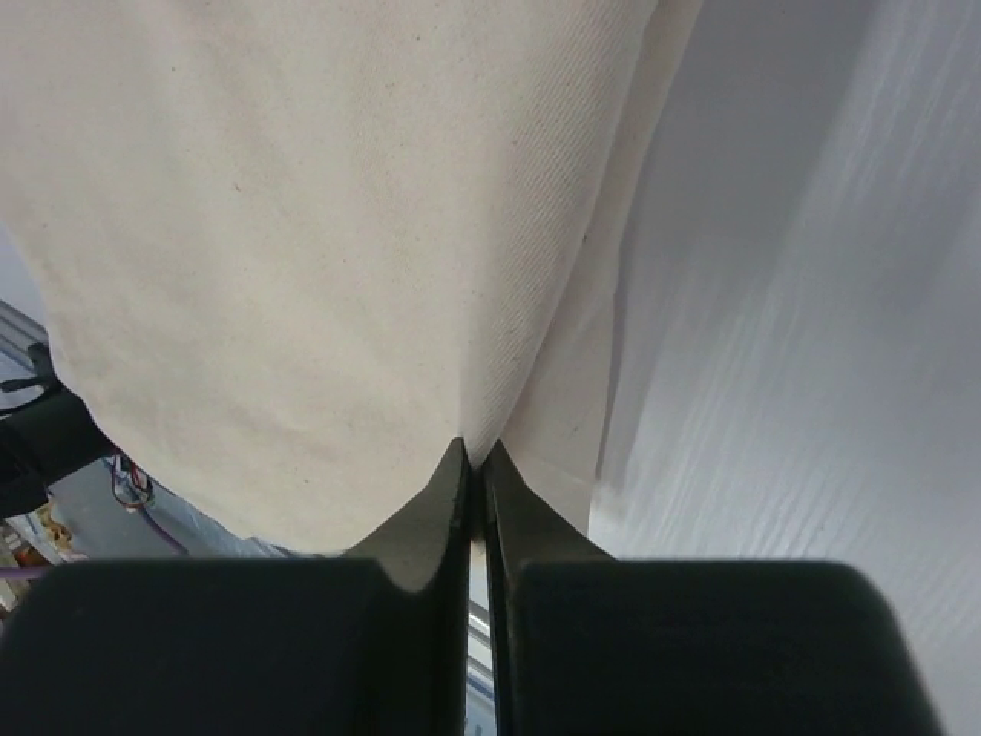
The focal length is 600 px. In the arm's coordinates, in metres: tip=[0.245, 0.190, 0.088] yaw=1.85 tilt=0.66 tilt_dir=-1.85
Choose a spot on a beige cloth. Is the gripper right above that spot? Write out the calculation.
Beige cloth: at (304, 223)
Where the gripper would land: (578, 354)
Offset right in the picture ≈ -0.093 m
Offset up in the picture ≈ 0.034 m
Picture right, in the arm's axes = (cos(yaw), sin(yaw)) = (cos(1.85), sin(1.85)) = (-0.276, 0.961)
Picture up, in the arm's axes = (-sin(yaw), cos(yaw)) = (-0.961, -0.276)
Move = offset right * picture right + offset up * picture up = -0.093 * (-0.276, 0.961) + 0.034 * (-0.961, -0.276) = (-0.007, -0.099) m
Target = tip + move = (0.245, 0.190) + (-0.007, -0.099) = (0.238, 0.091) m
Length of the move = sqrt((-0.007)^2 + (-0.099)^2) = 0.099 m
Lined up (within 0.02 m)? 0.099 >= 0.02, so no
